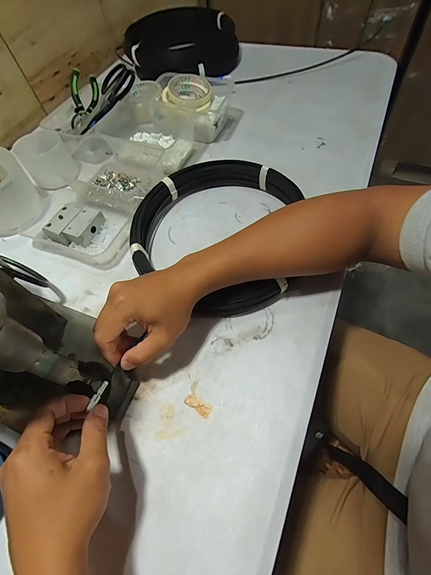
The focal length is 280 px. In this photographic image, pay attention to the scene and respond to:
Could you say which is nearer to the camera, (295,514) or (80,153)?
(295,514)

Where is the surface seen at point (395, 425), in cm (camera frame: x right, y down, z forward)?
(25.7, 19.7, 40.2)

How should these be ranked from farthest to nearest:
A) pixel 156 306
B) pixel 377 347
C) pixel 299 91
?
pixel 299 91 → pixel 377 347 → pixel 156 306

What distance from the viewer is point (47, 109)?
0.807m

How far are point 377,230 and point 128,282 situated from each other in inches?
11.12

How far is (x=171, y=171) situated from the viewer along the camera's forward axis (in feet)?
1.788

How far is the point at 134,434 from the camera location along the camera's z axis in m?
0.323

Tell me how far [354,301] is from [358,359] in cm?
74.2

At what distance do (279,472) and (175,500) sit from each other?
10.8 centimetres

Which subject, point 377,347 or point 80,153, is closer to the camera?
point 377,347

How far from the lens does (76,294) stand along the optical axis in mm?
431

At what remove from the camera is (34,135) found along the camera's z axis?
524 mm

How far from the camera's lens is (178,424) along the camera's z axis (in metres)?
0.323

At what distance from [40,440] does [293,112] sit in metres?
0.732

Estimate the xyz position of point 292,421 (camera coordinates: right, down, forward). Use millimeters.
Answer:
(85, 147, 310)

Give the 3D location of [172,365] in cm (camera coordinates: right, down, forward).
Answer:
(-5.4, 10.0, 36.0)

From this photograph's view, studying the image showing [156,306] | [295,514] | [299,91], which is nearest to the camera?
[156,306]

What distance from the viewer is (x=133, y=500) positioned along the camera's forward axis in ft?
0.961

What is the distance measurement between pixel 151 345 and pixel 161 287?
0.207ft

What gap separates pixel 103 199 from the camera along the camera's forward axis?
499mm

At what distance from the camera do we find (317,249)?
31.6cm

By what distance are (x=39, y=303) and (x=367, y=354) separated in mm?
490
